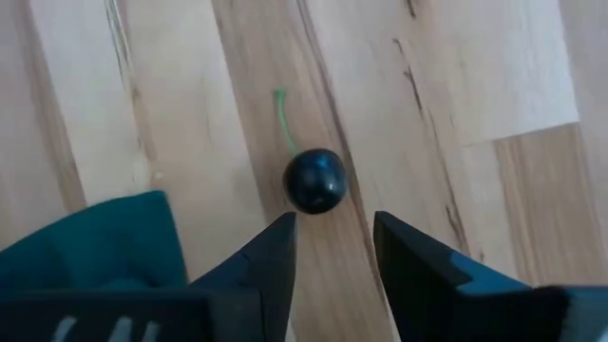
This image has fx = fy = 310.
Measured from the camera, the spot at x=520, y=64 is 118 mm away.
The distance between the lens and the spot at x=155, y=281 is 146 mm.
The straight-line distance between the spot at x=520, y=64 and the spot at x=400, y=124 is 50 mm.
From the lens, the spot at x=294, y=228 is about 95 mm away.
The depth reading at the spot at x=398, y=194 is 129 mm.
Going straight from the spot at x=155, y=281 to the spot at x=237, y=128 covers 83 mm.
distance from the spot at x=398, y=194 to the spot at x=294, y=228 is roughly 54 mm
